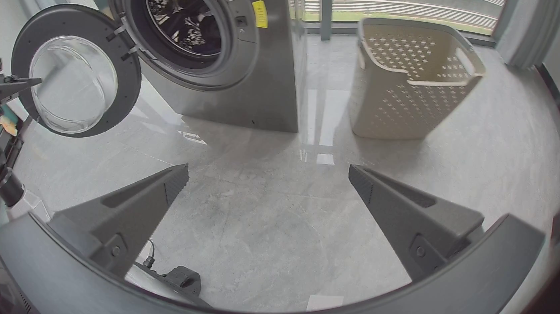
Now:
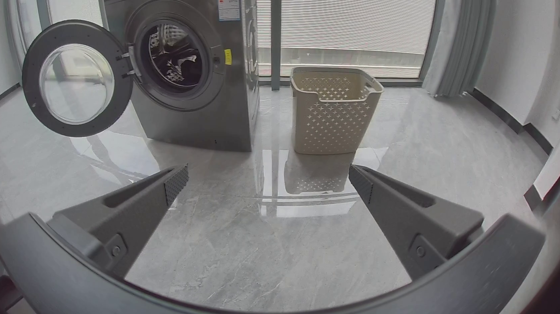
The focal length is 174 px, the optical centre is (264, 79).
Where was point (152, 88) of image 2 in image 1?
[164, 65]
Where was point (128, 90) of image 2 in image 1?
[135, 73]
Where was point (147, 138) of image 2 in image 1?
[176, 113]
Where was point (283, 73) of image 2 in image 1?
[334, 16]
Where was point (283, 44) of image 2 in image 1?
out of view
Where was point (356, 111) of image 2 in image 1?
[447, 96]
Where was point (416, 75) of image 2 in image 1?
[488, 31]
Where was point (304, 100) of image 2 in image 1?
[382, 78]
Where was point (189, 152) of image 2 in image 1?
[223, 130]
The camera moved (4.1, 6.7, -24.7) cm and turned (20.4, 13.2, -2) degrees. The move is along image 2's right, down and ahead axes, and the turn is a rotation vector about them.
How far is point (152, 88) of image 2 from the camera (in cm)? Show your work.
Same point in image 1: (164, 65)
Lens distortion: too large to triangulate
Depth ~ 67.0 cm
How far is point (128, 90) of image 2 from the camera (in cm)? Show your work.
Same point in image 1: (135, 73)
Lens distortion: too large to triangulate
Depth ~ 60.4 cm
